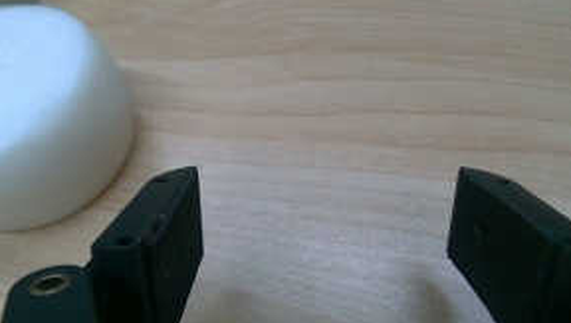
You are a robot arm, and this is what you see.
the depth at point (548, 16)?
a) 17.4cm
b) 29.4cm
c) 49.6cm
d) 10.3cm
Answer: a
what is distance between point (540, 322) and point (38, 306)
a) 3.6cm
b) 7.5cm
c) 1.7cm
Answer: b
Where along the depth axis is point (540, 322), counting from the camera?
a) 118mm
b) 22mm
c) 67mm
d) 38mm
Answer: c
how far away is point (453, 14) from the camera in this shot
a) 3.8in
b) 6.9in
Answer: b
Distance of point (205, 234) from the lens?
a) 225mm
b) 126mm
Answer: b
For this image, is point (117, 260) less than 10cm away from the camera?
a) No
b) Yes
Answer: b
